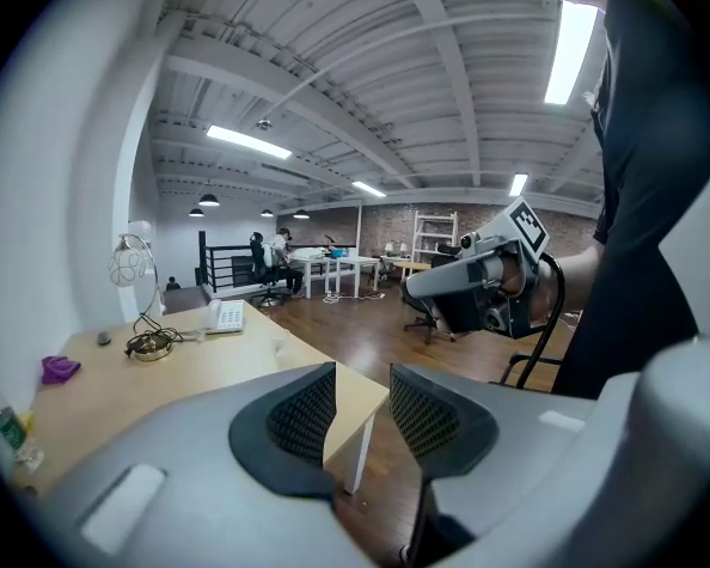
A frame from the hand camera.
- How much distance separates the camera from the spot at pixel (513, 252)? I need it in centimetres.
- 15.6 centimetres
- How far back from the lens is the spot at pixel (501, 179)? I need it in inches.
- 117.4 inches
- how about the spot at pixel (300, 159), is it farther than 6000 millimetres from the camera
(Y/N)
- N
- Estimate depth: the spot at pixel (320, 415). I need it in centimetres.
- 8.3 centimetres
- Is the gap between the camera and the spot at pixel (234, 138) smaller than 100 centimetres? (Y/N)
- N
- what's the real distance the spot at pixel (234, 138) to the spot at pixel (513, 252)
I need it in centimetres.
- 280.4 centimetres
